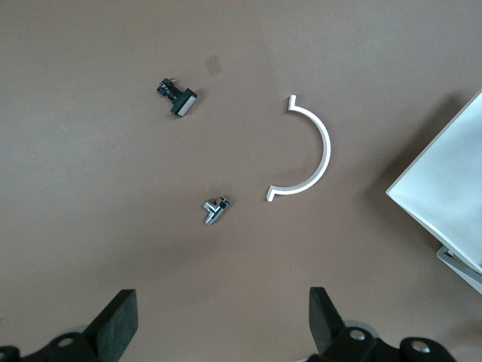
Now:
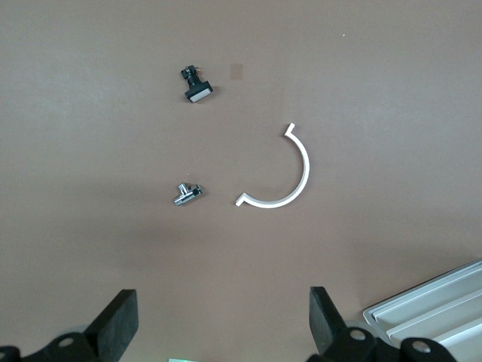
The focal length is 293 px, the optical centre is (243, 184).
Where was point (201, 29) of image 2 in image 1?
[158, 36]
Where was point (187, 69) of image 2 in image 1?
[162, 84]
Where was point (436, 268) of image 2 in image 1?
out of view
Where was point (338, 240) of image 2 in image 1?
[385, 193]
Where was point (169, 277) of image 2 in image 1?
[230, 296]
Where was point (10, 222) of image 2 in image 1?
[58, 304]
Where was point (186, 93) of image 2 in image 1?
[172, 110]
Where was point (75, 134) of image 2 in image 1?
[81, 197]
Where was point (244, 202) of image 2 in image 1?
[275, 195]
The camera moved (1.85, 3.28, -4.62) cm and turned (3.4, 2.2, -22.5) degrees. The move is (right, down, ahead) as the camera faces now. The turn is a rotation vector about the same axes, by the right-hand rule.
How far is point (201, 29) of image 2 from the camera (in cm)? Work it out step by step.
Same point in image 1: (158, 36)
Lens distortion: small
Corrected for the turn = (158, 36) rotated by (-3.4, -2.2, 22.5) degrees = (207, 33)
Disparity in x = 207 - 201 = 6 px, too small to triangulate
Depth ~ 55.9 cm
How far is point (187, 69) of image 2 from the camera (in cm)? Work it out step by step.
Same point in image 1: (162, 84)
Lens distortion: small
Corrected for the turn = (162, 84) rotated by (-3.4, -2.2, 22.5) degrees = (193, 77)
Disparity in y = 77 - 69 = 8 px, too small to triangulate
Depth ~ 55.4 cm
